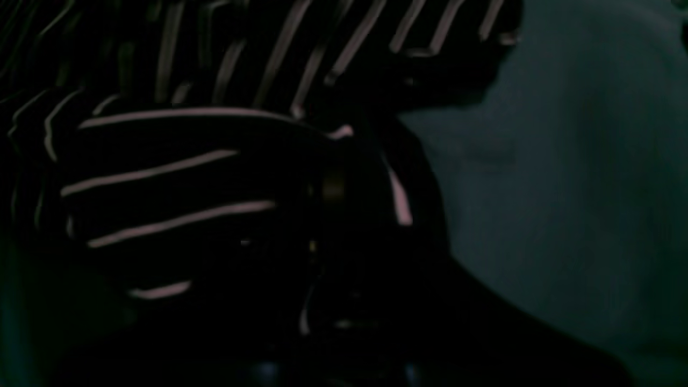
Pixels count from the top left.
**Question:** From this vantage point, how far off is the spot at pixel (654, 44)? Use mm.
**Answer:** roughly 187 mm

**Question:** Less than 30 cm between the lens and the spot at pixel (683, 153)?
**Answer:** yes

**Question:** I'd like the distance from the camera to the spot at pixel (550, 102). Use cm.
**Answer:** roughly 18.4 cm

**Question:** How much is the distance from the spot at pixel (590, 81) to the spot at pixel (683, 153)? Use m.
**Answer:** roughly 0.068 m

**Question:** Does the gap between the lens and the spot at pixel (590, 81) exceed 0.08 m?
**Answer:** yes

